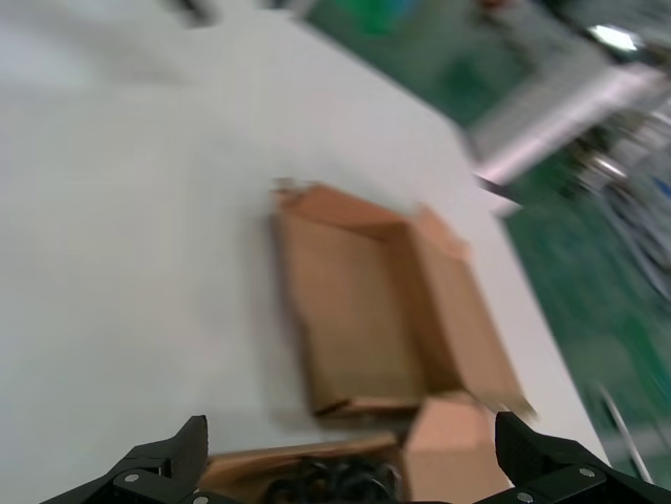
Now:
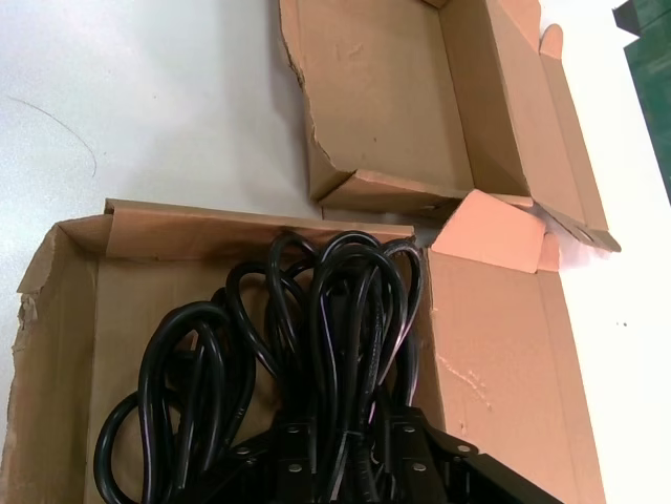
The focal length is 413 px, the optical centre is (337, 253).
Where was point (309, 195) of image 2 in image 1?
[313, 411]
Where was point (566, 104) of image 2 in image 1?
[480, 297]
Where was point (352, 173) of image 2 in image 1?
[349, 400]
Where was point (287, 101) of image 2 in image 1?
[290, 332]
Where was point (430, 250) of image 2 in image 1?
[404, 450]
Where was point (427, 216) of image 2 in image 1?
[394, 413]
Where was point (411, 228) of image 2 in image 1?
[387, 433]
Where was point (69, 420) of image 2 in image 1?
out of view
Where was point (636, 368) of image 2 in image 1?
out of view
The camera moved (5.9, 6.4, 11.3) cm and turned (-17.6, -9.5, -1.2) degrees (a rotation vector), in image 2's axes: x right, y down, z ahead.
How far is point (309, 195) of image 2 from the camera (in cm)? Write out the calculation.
Same point in image 1: (313, 411)
Lens distortion: small
Corrected for the turn = (313, 411) rotated by (17.6, 9.5, 1.2) degrees = (380, 277)
Shift in y = 277 − 195 = 82 px
Pixels from centre = 277 − 253 = 24 px
Depth = (focal length × move down − pixels from centre × move ahead) / shift = (413 × 6.4 − 24 × 11.3) / 82 = (2643.2 − 271.2) / 82 = 2372 / 82 = 28.9 cm
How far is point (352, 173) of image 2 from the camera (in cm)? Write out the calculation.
Same point in image 1: (349, 400)
Lens distortion: small
Corrected for the turn = (349, 400) rotated by (17.6, 9.5, 1.2) degrees = (415, 269)
Shift in y = 269 − 173 = 96 px
Pixels from centre = 269 − 253 = 16 px
Depth = (focal length × move down − pixels from centre × move ahead) / shift = (413 × 6.4 − 16 × 11.3) / 96 = (2643.2 − 180.8) / 96 = 2462.4 / 96 = 25.7 cm
